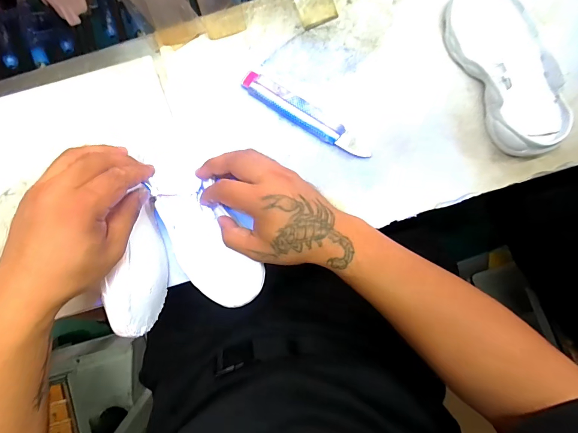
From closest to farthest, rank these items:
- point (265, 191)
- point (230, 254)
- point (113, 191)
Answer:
point (113, 191)
point (265, 191)
point (230, 254)

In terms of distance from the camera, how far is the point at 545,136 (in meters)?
0.363

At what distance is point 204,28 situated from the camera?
37.6cm

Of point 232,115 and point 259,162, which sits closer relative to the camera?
point 259,162

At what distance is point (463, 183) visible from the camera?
15.35 inches

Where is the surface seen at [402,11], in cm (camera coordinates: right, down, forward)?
(13.0, -23.6, 38.7)

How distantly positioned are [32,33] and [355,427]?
588mm

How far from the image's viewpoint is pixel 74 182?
244 millimetres

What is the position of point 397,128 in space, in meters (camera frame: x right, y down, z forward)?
(0.123, -0.101, 0.388)

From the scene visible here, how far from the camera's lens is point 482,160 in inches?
15.44

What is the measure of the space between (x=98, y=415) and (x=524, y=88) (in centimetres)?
114.2

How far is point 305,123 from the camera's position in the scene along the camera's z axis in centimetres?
37.2

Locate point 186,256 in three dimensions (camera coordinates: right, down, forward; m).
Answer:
(-0.114, 0.044, 0.364)

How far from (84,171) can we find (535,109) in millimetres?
441

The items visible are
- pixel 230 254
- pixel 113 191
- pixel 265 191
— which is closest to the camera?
pixel 113 191

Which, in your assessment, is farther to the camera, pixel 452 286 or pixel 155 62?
pixel 155 62

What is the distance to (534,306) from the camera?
2.257ft

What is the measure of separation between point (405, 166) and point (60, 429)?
74.5 cm

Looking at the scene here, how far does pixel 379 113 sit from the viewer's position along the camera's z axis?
38.6 cm

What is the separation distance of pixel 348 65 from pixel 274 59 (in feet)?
0.282

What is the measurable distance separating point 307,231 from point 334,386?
169mm

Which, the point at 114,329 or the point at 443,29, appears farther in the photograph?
the point at 443,29

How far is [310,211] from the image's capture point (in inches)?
12.41
